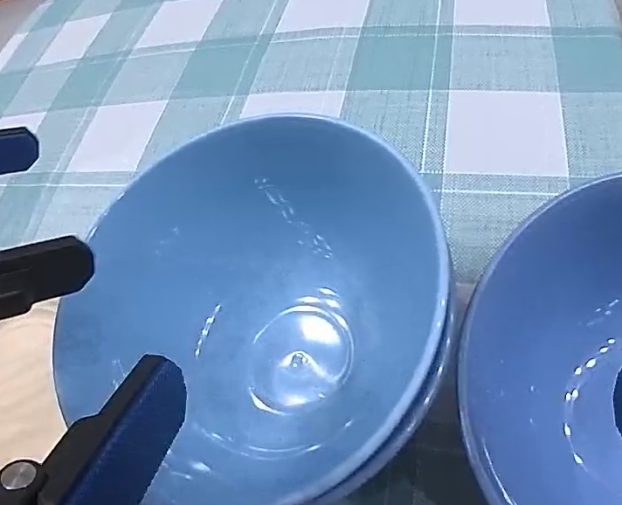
Q: How far does the spot at <309, 302> lie from the point of view of this shot?
A: Approximately 10.2 in
Q: What depth would a depth sensor at the camera report for the spot at <494, 400>?
A: Approximately 6.9 in
Q: how far apart the spot at <494, 400> and the spot at <563, 248>
A: Approximately 2.7 in
Q: Need the closer of the spot at <563, 248> and the spot at <211, 281> to the camera.
A: The spot at <563, 248>
Q: How far do you reckon the spot at <211, 281> is from the spot at <217, 328>?
A: Approximately 0.9 in
Q: Estimate depth: the spot at <619, 412>.
A: Approximately 3.9 in
Q: So how far away from us is the spot at <217, 328> in this picture?
A: Approximately 10.2 in
Q: Estimate the distance that separates the spot at <619, 412> and the spot at <309, 302>.
A: Approximately 6.8 in
